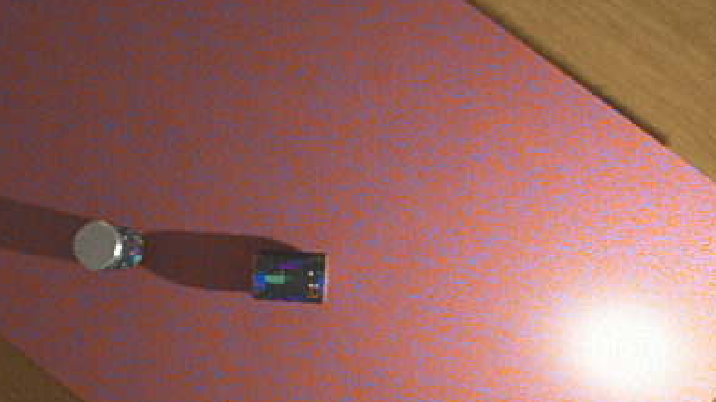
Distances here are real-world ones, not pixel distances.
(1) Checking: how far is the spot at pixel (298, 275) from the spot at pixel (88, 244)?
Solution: 29 centimetres
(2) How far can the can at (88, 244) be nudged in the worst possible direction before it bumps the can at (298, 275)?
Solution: 17 centimetres
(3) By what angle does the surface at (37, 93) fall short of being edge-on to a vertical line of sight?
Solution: 90°
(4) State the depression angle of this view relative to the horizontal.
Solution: 81°
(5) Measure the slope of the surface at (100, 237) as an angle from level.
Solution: 1°
